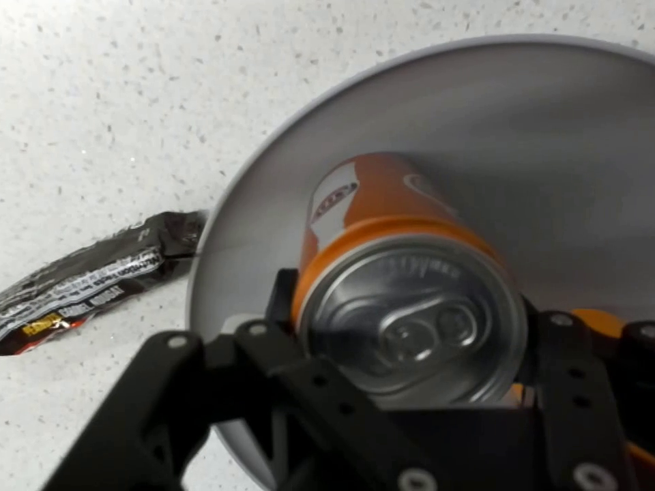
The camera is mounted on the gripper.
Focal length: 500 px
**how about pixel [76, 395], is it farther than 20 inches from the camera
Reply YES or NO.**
NO

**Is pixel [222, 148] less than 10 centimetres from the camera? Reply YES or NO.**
NO

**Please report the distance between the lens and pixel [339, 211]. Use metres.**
0.151

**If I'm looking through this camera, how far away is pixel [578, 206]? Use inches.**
8.4

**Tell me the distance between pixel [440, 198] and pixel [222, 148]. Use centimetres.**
10.1

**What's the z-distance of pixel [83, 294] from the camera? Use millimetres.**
211

